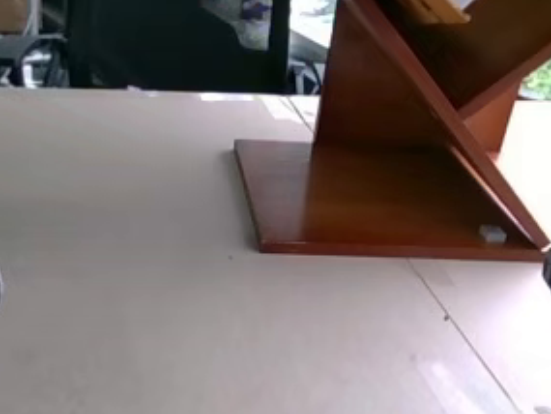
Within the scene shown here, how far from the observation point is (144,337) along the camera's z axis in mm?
378

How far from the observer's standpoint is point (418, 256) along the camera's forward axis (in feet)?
1.581

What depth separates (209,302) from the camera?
412 mm

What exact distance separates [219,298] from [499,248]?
0.189 meters

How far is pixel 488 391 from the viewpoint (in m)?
0.372

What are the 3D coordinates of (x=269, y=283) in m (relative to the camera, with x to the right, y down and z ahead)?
(-0.004, 0.043, 0.437)

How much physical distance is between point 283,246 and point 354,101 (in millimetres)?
174

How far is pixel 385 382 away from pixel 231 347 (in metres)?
0.076

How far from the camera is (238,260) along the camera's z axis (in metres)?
0.455

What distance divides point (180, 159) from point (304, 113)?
16.5cm

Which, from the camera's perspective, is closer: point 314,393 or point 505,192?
point 314,393

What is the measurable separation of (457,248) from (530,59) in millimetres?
121

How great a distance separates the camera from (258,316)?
40.6 centimetres

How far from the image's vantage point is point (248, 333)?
1.288ft

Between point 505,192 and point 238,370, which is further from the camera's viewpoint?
point 505,192

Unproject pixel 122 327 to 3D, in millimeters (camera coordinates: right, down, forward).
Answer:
(-78, 61, 382)

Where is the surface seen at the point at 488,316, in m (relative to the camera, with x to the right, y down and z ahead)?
(0.115, 0.060, 0.430)

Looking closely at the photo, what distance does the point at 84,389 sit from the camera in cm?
33.8

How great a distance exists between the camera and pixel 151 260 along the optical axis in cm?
44.4

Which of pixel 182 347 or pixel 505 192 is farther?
pixel 505 192

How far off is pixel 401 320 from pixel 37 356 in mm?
192
